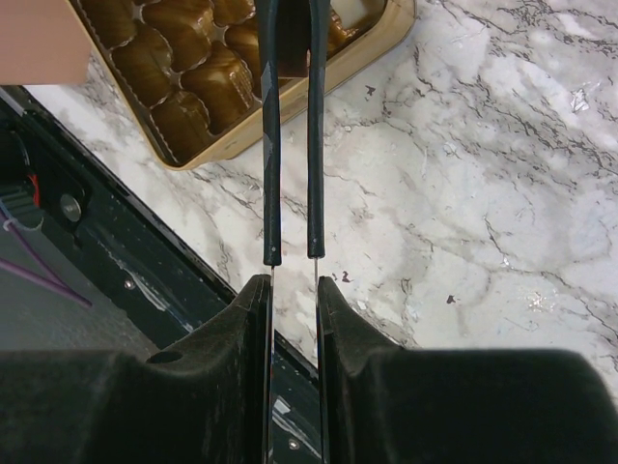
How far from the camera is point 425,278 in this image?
271 millimetres

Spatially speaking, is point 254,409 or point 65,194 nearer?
point 254,409

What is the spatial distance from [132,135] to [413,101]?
24.7 centimetres

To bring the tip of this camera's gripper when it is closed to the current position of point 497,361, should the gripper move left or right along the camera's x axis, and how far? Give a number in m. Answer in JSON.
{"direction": "right", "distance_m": 0.022}

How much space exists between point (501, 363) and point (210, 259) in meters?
0.337

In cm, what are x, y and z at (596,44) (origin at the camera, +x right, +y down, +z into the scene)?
(14.4, -9.6, 19.0)

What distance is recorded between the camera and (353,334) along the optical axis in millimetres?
87

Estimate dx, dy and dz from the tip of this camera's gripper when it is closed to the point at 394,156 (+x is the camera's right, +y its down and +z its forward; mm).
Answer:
(60, -71, 101)

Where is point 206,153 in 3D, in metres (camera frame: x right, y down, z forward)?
(-0.068, -0.052, 0.243)

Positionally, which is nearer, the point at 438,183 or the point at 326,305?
the point at 326,305

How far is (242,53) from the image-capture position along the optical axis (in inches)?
8.65

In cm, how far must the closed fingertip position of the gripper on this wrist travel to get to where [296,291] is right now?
17.6

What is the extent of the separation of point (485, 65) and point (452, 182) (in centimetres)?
6.9

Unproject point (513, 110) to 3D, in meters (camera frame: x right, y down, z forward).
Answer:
(0.115, -0.071, 0.214)

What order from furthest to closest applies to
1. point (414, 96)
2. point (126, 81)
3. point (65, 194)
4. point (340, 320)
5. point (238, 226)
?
point (65, 194)
point (238, 226)
point (126, 81)
point (414, 96)
point (340, 320)

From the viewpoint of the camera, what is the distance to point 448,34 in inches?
8.42

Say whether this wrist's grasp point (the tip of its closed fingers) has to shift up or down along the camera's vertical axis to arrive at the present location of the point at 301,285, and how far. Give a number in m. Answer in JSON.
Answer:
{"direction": "down", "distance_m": 0.023}

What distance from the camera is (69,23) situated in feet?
0.966

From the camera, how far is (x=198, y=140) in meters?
0.280

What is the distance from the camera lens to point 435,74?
0.735ft

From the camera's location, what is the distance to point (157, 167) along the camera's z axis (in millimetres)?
339

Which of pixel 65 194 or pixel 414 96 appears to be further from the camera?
pixel 65 194

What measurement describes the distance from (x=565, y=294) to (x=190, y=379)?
255mm

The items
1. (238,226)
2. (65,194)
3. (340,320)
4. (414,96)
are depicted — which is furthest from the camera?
(65,194)

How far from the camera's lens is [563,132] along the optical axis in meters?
0.207

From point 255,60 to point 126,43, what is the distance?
9.6cm

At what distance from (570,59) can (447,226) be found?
11.2 cm
